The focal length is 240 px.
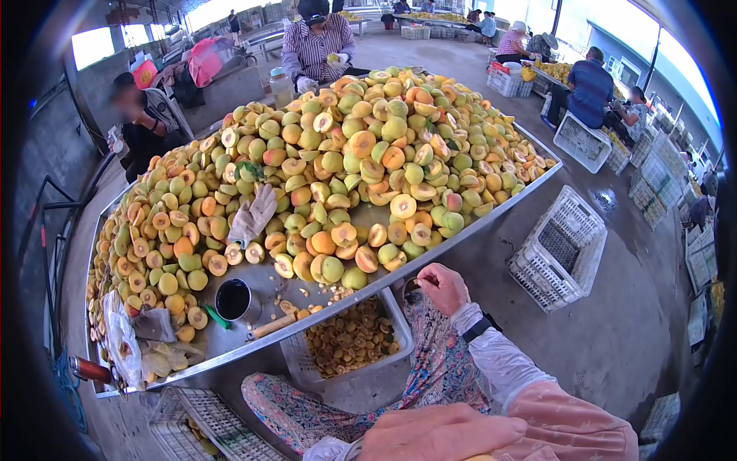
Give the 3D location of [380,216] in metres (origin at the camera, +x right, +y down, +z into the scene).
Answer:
(0.018, -0.032, 0.701)

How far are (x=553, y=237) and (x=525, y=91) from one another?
6.154 feet

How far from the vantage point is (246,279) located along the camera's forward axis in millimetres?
545

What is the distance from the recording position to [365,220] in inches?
28.52

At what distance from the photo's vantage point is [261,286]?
54.5 cm

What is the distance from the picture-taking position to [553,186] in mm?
1197

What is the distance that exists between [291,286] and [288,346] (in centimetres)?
20.1

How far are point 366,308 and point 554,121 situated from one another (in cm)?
227.6

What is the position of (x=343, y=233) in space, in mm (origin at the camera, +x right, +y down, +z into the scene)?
(-73, 15, 561)

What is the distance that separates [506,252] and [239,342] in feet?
3.594

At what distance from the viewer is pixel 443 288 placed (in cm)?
41.7

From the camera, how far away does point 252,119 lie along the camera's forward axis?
610 mm

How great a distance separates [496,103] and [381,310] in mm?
2264

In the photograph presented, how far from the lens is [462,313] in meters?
0.390

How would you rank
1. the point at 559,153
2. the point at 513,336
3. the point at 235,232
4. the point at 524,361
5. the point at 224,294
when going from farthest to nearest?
the point at 559,153
the point at 513,336
the point at 235,232
the point at 224,294
the point at 524,361

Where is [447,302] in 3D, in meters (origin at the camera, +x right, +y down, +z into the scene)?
(0.136, 0.137, 0.405)

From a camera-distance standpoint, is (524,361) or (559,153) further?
(559,153)

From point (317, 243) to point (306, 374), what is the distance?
0.418 m

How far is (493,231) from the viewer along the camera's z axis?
103.3 cm

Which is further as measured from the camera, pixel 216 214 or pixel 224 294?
pixel 216 214

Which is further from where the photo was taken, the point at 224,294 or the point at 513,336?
the point at 513,336

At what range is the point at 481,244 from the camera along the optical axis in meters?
1.018

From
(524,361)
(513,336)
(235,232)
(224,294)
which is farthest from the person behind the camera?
(513,336)
